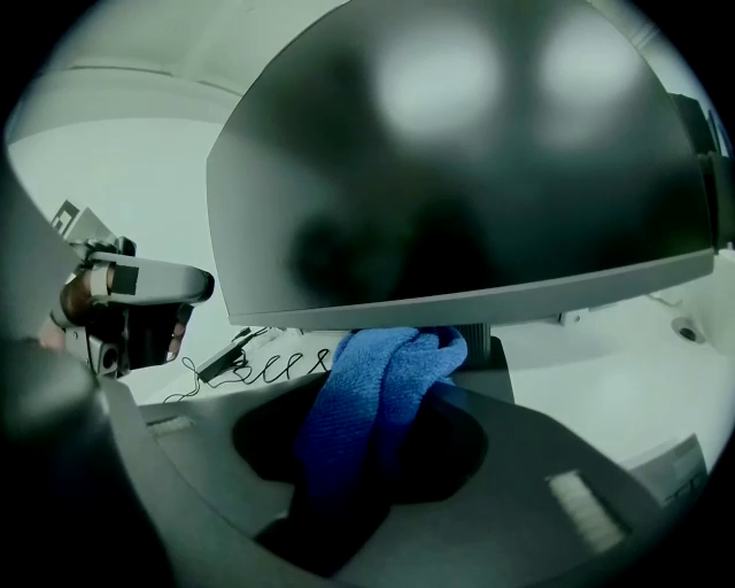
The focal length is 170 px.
[INFO] camera-to-point at <306, 371> distance: 28.3 centimetres
[INFO] farther from camera (the point at <284, 373> vs the point at <260, 364>): the point at <260, 364>
[INFO] true distance the point at <306, 371> to the point at <284, 373>: 5.2 centimetres
